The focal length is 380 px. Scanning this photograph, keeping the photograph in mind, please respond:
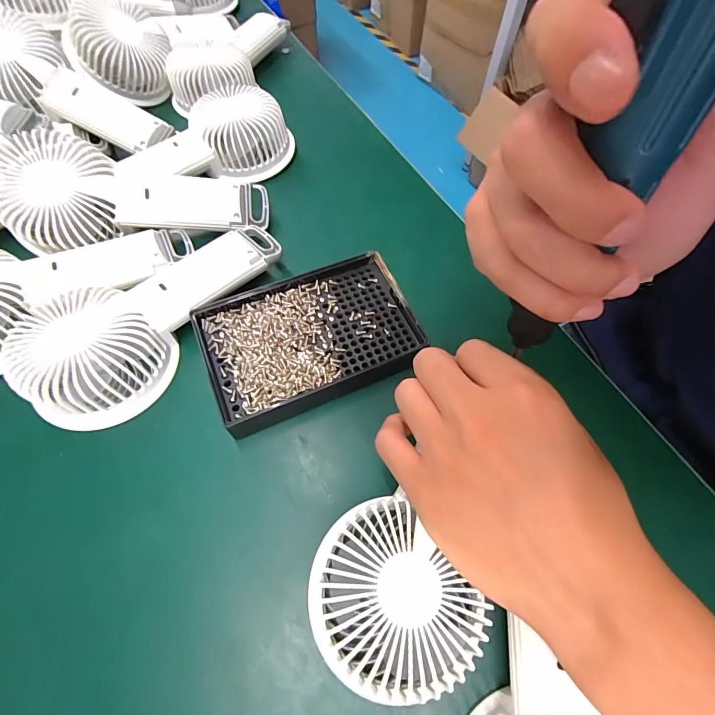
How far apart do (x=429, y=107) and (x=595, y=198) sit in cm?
181.8

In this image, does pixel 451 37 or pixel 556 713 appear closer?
pixel 556 713

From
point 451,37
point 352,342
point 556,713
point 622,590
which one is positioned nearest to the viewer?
point 622,590

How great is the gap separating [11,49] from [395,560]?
1.532 ft

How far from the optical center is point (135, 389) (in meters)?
0.242

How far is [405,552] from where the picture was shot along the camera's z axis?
174 mm

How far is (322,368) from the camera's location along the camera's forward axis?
0.246 m

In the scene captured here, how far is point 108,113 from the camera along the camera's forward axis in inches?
13.15

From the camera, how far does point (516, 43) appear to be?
1039mm

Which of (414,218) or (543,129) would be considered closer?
(543,129)

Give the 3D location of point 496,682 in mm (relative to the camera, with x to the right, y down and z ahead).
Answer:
(69, 160, 185)

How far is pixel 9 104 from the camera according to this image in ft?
1.013

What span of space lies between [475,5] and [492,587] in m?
1.798

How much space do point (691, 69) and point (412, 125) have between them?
172.0cm

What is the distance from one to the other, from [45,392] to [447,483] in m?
0.226

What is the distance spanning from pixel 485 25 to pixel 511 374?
1.741m

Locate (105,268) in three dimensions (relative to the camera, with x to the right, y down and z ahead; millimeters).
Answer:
(-176, -63, 275)

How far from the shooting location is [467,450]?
0.514 feet

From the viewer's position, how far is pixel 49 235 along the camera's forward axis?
27.2cm

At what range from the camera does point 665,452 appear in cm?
24.5

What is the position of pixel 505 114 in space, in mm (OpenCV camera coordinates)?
(454, -741, 1135)

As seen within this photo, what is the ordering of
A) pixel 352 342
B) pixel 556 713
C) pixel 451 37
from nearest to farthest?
1. pixel 556 713
2. pixel 352 342
3. pixel 451 37

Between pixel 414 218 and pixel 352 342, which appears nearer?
pixel 352 342
